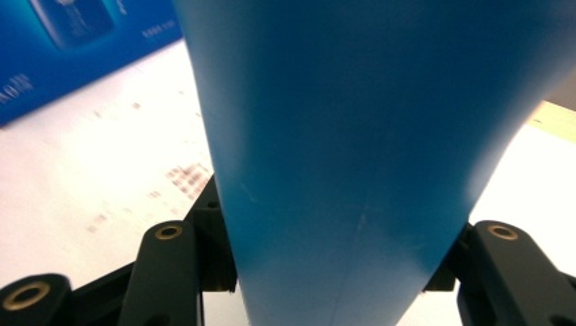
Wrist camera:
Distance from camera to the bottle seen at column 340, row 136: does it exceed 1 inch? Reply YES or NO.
YES
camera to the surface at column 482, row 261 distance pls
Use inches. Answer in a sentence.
The surface at column 482, row 261 sits about 2.6 inches away.
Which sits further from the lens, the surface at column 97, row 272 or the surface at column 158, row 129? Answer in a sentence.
That's the surface at column 158, row 129.
